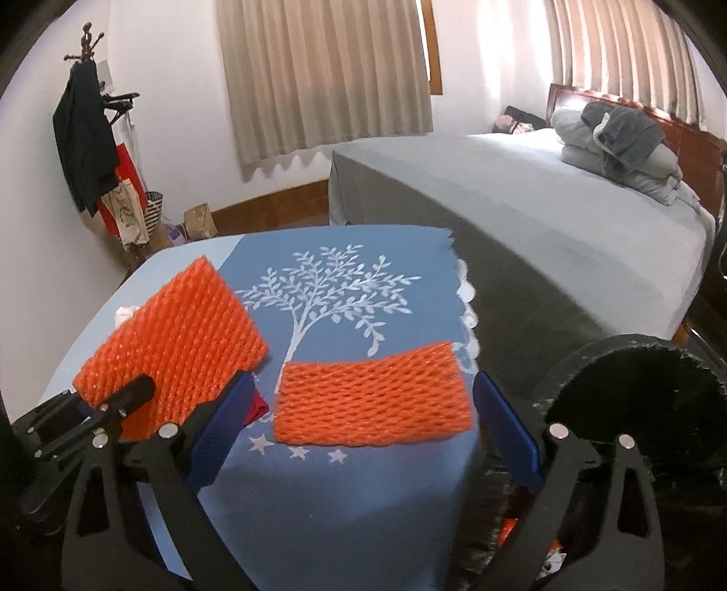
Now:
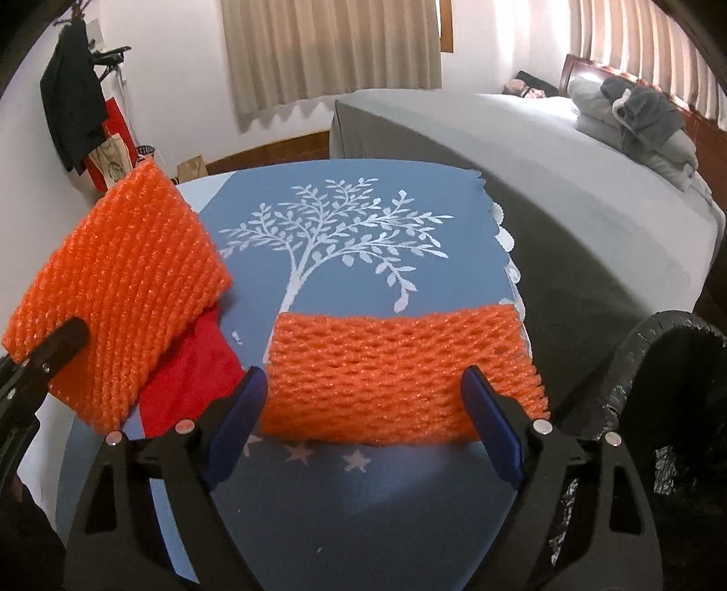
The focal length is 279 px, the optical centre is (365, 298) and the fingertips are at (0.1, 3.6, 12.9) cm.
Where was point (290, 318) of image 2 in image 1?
[292, 364]
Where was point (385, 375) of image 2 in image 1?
[355, 399]
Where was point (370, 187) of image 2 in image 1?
[356, 254]
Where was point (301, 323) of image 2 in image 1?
[300, 368]
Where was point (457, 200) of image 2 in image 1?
[426, 262]
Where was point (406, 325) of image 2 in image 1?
[371, 365]
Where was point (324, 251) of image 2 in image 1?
[318, 311]
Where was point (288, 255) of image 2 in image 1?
[291, 314]
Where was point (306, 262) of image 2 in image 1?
[304, 320]
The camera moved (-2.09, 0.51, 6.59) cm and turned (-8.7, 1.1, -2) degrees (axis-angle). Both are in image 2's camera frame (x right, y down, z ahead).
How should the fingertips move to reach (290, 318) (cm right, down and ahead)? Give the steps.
Match in image 1: (292, 364)
Lens distortion: small
Without the rotation = (292, 364) rotated by (8.7, -1.1, 2) degrees = (287, 318)
Shift in x = 287 - 290 = -3 px, too small to triangulate
Depth by eye ≈ 14.9 cm
Right of the camera ≈ -4.2 cm
Down from the camera ≈ 1.1 cm
From the fingertips = (right, down, depth) - fingertips = (-4.2, 1.1, 14.9) - (0.1, 3.6, 12.9) = (-4.3, -2.5, 2.0) cm
Between the fingers? no
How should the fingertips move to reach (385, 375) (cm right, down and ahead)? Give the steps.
Match in image 1: (355, 399)
Lens distortion: small
Without the rotation = (355, 399) rotated by (8.7, -1.1, 2) degrees = (347, 353)
Shift in x = 347 - 385 = -38 px
Pixels from centre = 347 - 365 = -18 px
Depth = (focal length · move right - pixels from centre · move ahead) / shift = (279 · (-2.09) - (-18) · 6.59) / (-38) = (-583.11 - (-118.62)) / (-38) = -464.49 / (-38) = 12.2 cm
Right of the camera = (x - centre x) · depth / focal length = (385 - 365) · 12.2 / 279 = 0.9 cm
Down from the camera = (y - centre y) · depth / focal length = (375 - 298) · 12.2 / 279 = 3.4 cm
From the fingertips = (right, down, depth) - fingertips = (0.9, 3.4, 12.2) - (0.1, 3.6, 12.9) = (0.8, -0.2, -0.7) cm
Between the fingers? yes
